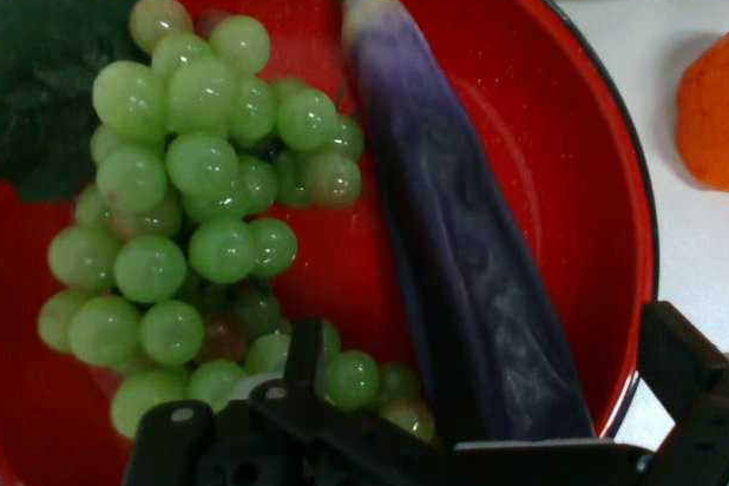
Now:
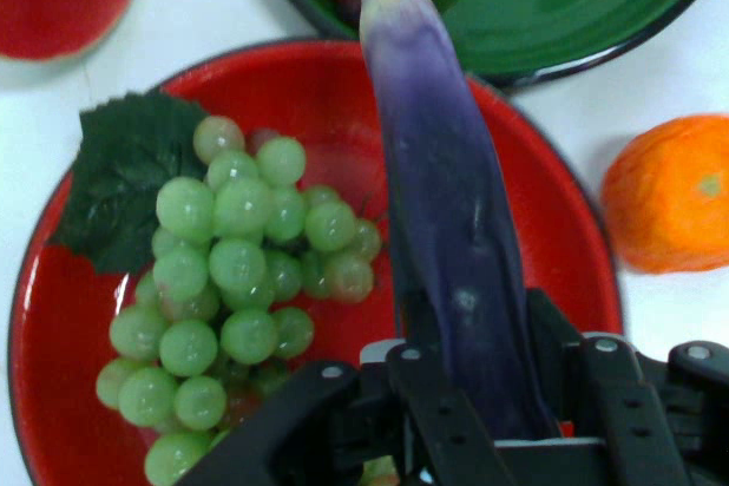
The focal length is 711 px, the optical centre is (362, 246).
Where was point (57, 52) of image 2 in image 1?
out of view
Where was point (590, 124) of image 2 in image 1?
[679, 13]
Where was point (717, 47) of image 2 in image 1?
out of view
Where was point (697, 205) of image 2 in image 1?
out of view
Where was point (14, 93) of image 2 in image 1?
out of view
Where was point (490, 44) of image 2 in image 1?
out of view
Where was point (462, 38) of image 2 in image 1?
out of view
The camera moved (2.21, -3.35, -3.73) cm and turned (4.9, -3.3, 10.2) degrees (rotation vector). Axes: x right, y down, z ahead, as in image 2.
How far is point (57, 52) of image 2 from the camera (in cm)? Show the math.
In image 1: out of view, so can't triangulate
Depth by eye: about 31.6 cm
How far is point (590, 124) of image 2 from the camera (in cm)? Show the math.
In image 1: (679, 13)
Lens distortion: small
Without the rotation = (679, 13) rotated by (-4.9, 3.3, -10.2) degrees = (678, 18)
Disparity in y = 18 - 124 = -106 px
Pixels from centre = 18 - 246 = -228 px
Depth = (focal length * move down - pixels from centre * move ahead) / disparity = (711 * (-3.35) - (-228) * (-3.73)) / (-106) = (-2381.85 - 850.44) / (-106) = -3232.29 / (-106) = 30.5 cm
